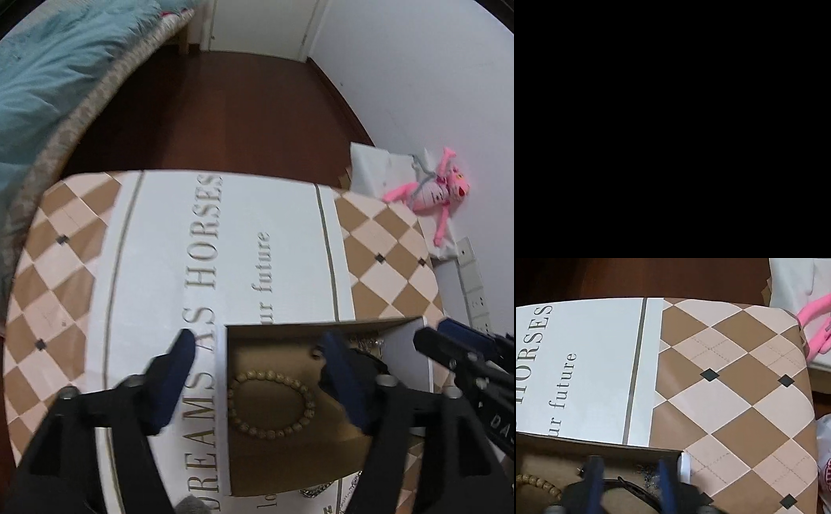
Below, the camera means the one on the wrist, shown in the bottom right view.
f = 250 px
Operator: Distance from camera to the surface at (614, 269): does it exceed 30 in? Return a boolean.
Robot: true
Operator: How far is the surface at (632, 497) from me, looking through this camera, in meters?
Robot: 0.198 m
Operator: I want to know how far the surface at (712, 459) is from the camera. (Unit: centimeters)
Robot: 21.5 cm
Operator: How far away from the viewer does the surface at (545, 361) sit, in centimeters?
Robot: 25.7 cm
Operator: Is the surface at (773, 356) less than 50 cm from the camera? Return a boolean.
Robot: true
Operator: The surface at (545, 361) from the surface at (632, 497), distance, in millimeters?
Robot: 177 mm
